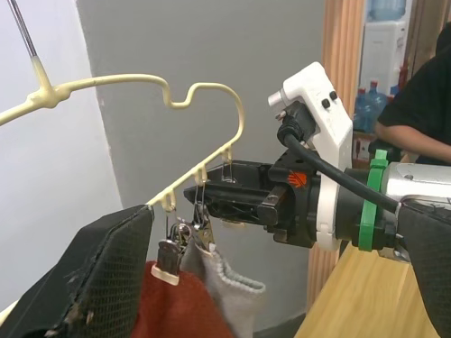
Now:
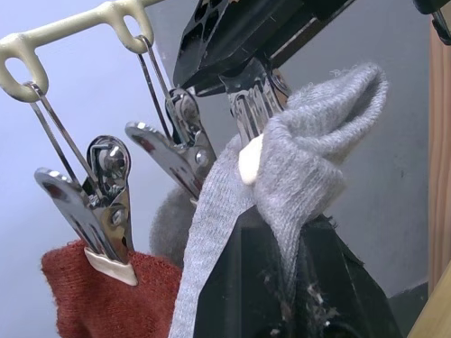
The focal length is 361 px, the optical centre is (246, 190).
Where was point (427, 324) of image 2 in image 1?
[304, 330]
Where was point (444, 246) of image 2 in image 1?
[316, 283]
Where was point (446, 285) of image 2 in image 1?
[316, 307]
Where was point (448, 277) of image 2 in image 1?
[318, 302]
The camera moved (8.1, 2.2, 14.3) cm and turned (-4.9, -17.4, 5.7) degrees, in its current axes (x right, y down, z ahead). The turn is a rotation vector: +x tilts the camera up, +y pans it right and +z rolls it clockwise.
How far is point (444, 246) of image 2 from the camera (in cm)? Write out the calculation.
In image 1: (316, 283)
Lens distortion: small
With the camera's turn undone = (316, 283) rotated by (4.9, 17.4, -5.7) degrees = (447, 246)
Shift in x = 447 - 444 = 3 px, too small to triangulate
Depth ≈ 36.9 cm
